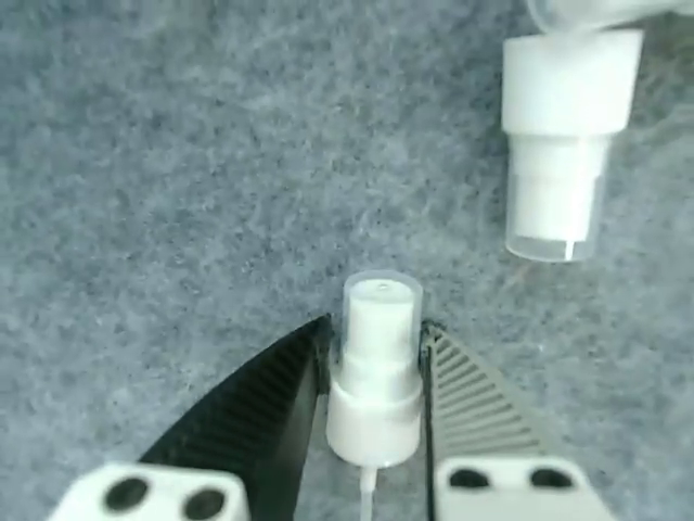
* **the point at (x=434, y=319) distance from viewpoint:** 12 centimeters
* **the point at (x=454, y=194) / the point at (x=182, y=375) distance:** 9 centimeters
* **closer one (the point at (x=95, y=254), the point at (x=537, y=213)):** the point at (x=537, y=213)
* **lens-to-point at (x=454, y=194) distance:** 11 centimeters
